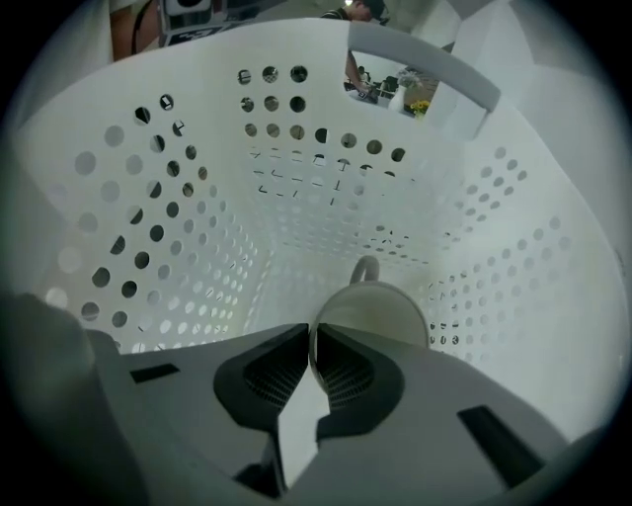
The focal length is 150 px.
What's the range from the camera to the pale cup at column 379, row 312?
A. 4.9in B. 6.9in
A
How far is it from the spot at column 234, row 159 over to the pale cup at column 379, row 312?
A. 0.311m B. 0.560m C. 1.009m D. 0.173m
D
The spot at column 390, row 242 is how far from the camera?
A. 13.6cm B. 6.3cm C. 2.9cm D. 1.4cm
A
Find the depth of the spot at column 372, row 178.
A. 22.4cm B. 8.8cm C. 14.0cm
B
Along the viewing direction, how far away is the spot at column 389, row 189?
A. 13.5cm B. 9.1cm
B
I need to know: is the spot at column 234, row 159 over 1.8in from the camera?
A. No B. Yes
B
